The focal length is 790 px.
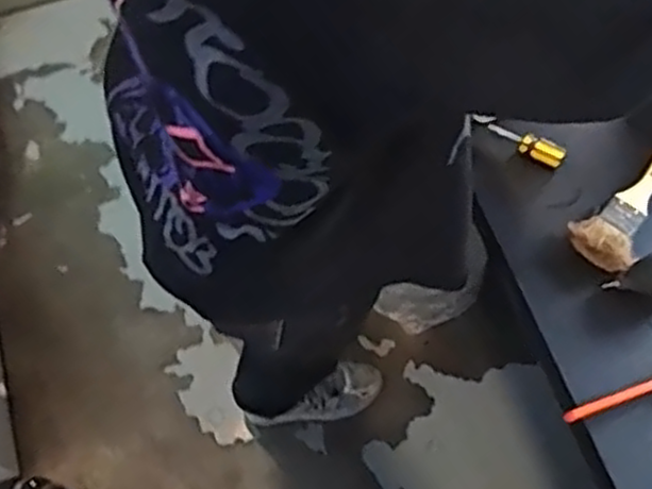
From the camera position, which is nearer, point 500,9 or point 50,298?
point 500,9

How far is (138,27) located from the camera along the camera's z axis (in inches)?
18.17

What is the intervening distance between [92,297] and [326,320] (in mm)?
1086

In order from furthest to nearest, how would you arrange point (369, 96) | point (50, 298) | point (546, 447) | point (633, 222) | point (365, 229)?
point (50, 298)
point (546, 447)
point (633, 222)
point (365, 229)
point (369, 96)

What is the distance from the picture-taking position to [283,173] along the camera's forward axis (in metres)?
0.516

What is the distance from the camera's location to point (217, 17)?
0.387 meters

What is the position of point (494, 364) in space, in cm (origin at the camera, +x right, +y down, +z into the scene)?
(35.3, 25.1, 164.6)

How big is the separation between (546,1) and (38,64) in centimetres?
190.3

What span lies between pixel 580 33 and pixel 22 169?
68.45 inches

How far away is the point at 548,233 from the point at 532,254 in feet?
0.114

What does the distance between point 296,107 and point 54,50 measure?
1820 mm

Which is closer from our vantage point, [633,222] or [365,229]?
[365,229]

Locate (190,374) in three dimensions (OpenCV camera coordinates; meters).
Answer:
(-0.287, 0.277, 1.683)

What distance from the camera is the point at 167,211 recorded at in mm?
706

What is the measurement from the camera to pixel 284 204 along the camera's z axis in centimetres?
56.6

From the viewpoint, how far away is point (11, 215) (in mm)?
1884

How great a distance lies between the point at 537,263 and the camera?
73.7cm

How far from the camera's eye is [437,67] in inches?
17.15

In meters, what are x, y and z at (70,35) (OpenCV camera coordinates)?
(-0.668, -0.547, 2.078)

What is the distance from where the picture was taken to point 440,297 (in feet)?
5.491

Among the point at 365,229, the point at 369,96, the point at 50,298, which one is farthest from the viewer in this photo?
the point at 50,298

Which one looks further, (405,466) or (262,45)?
(405,466)

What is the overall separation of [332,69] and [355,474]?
125.6 cm
